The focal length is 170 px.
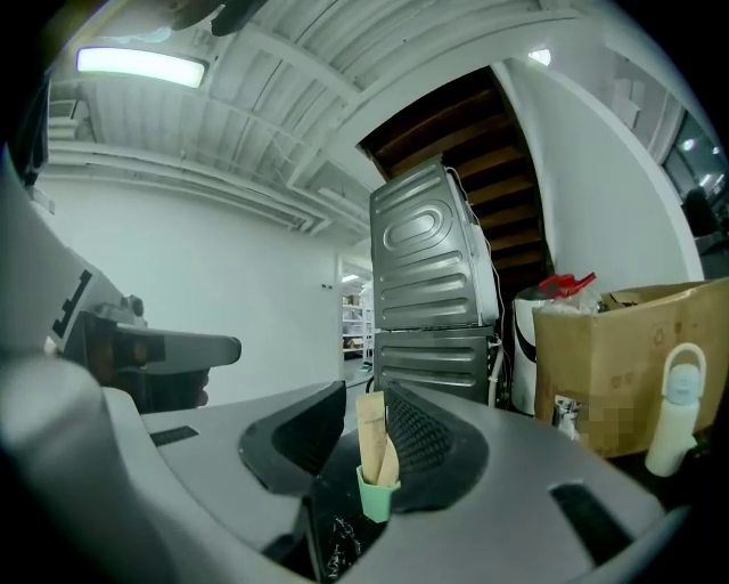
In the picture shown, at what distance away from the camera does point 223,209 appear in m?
1.462

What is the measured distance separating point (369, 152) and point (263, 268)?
1.604 meters

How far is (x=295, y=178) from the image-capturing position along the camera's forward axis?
4.431ft

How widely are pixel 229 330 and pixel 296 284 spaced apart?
914 millimetres

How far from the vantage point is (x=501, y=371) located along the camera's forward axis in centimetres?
54.6

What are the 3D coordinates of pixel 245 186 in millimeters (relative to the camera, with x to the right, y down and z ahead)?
(-1147, -1068, 1286)

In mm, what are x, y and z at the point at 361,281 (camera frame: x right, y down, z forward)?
(-85, -386, 3935)

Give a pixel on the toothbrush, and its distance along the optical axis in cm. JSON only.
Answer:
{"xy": [370, 437], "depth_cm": 21.8}

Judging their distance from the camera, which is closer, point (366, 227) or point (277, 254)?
point (277, 254)

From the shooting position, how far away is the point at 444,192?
0.648 metres

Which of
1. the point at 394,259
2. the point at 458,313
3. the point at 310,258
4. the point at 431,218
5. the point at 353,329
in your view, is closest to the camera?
the point at 458,313

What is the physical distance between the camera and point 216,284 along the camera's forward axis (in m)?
1.413

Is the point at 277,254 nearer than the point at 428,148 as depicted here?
No

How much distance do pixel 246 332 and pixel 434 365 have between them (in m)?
1.792

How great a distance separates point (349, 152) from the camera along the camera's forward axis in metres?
1.202

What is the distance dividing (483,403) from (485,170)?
161.3 cm

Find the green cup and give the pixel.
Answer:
[376,499]

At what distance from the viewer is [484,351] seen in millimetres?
506

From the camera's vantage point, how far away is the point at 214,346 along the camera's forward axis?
0.384 ft
